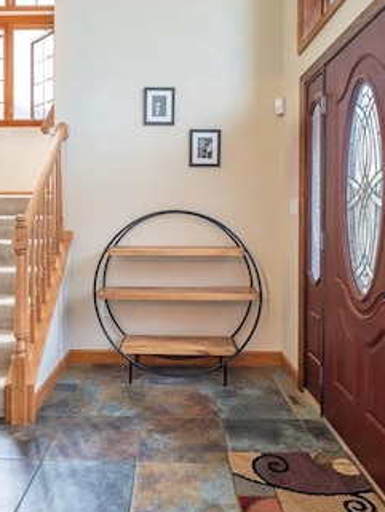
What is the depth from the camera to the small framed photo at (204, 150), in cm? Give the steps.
Edges: (204, 129), (204, 166)
True span across the view: about 29.7 cm
Apparent span = 166 - 129 = 37 px
Focal length: about 450 px
Depth = focal length * true span / apparent span = 450 * 29.7 / 37 = 361.2 cm
